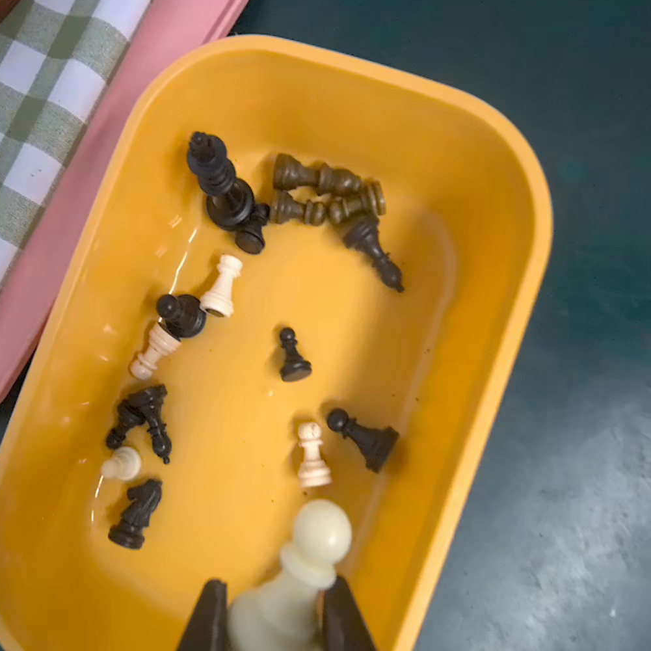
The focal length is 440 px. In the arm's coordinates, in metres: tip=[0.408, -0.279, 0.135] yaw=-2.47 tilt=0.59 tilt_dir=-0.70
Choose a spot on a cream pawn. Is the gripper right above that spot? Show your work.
Cream pawn: at (278, 633)
Where the gripper would land: (271, 612)
Offset right in the image ≈ 0.002 m
Offset up in the image ≈ 0.000 m
Image right, in the arm's axes = (cos(yaw), sin(yaw)) = (cos(-2.47), sin(-2.47)) = (-0.783, -0.622)
Image up, in the arm's axes = (-sin(yaw), cos(yaw)) = (0.622, -0.783)
Move = offset right · image right + offset up · image up = 0.002 · (-0.783, -0.622) + 0.000 · (0.622, -0.783) = (-0.002, -0.001) m
Target = tip + move = (0.408, -0.279) + (-0.002, -0.001) = (0.406, -0.280) m
Length of the move = √((-0.002)² + (-0.001)²) = 0.002 m
Lined up (within 0.02 m)? 0.002 < 0.02, so yes
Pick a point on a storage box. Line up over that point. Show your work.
Storage box: at (523, 188)
Where the gripper would land: (271, 612)
Offset right in the image ≈ 0.082 m
Offset up in the image ≈ 0.113 m
Image right, in the arm's axes = (cos(yaw), sin(yaw)) = (cos(-2.47), sin(-2.47)) = (-0.783, -0.622)
Image up, in the arm's axes = (-sin(yaw), cos(yaw)) = (0.622, -0.783)
Move = offset right · image right + offset up · image up = 0.082 · (-0.783, -0.622) + 0.113 · (0.622, -0.783) = (0.006, -0.139) m
Target = tip + move = (0.408, -0.279) + (0.006, -0.139) = (0.414, -0.418) m
Length of the move = √(0.006² + (-0.139)²) = 0.139 m
Lined up before moving (within 0.02 m)? 0.139 ≥ 0.02, so no
